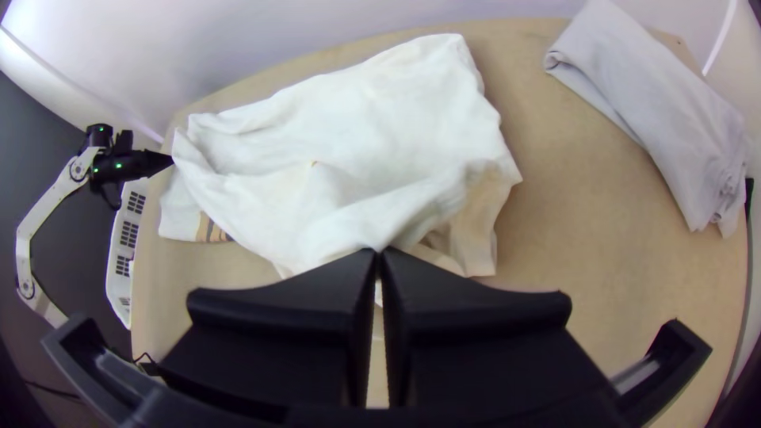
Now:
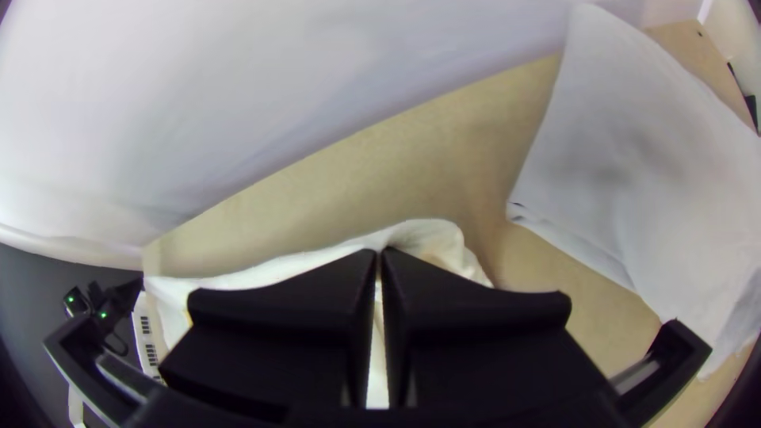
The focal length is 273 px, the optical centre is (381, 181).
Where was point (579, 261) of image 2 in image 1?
[588, 101]
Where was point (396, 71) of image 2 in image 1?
[483, 13]
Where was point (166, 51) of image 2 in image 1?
out of view
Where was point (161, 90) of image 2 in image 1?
out of view
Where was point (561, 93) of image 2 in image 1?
[579, 18]
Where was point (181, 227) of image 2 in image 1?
[254, 76]
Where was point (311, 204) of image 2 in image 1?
hidden
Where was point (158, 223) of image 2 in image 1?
[206, 94]
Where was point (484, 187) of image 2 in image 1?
[534, 57]
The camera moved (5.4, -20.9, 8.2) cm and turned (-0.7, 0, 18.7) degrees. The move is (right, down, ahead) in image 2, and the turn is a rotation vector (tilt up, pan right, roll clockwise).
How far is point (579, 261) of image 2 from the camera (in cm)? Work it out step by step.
Match in image 1: (588, 101)
Lens distortion: too large to triangulate
Estimated depth ≈ 13.8 cm
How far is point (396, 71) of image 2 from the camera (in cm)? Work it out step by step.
Match in image 1: (483, 13)
Lens distortion: too large to triangulate
Estimated depth ≈ 29.4 cm
